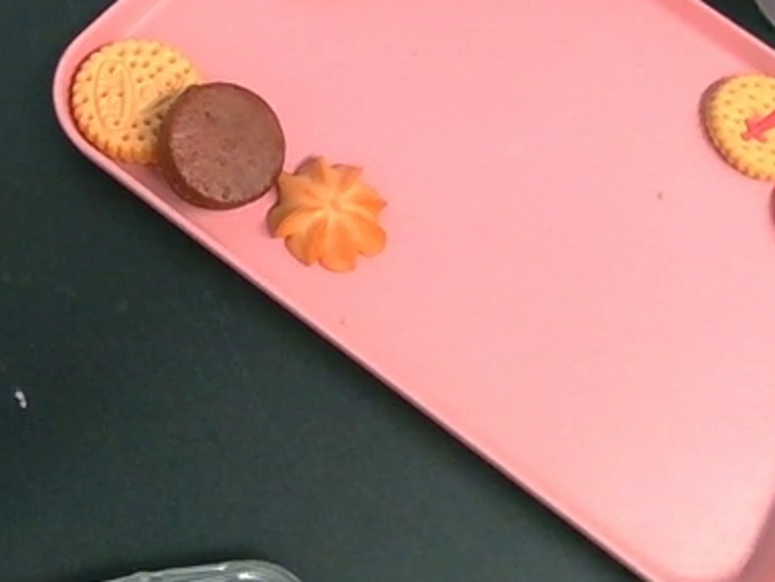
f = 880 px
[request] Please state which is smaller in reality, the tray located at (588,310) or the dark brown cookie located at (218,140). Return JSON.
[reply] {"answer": "dark brown cookie"}
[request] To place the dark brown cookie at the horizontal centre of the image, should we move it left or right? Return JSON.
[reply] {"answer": "right"}
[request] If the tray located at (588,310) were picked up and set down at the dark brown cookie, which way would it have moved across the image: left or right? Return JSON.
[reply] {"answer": "left"}
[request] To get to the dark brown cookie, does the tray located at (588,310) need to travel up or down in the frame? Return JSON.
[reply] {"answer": "up"}
